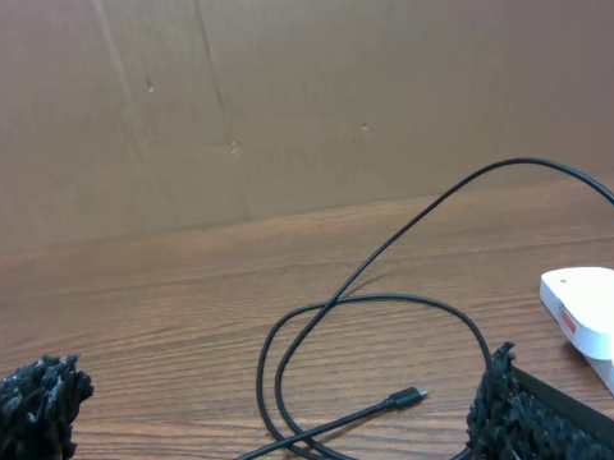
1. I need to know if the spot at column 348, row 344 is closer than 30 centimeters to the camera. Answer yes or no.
No.
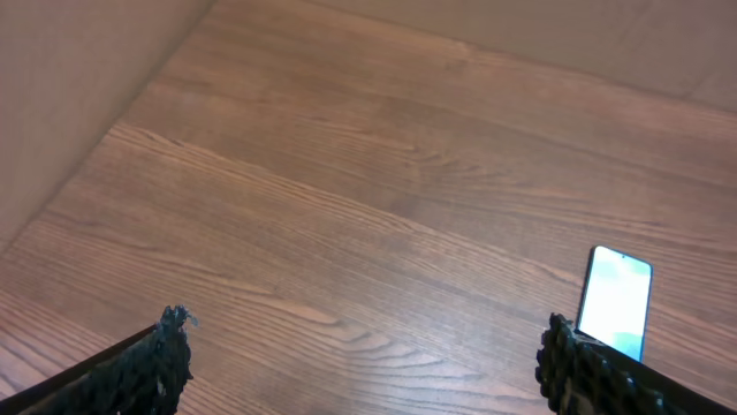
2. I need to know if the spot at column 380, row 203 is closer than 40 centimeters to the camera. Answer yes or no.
No.
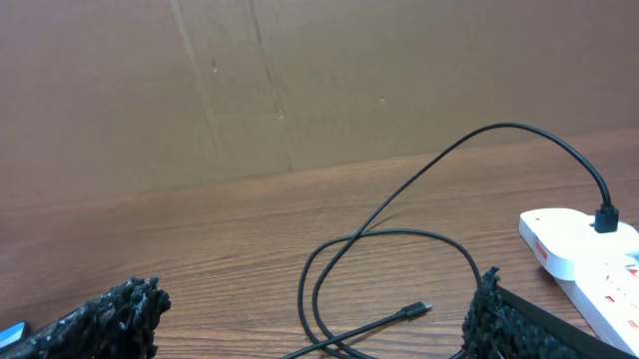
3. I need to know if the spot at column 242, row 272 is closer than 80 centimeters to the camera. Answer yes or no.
Yes.
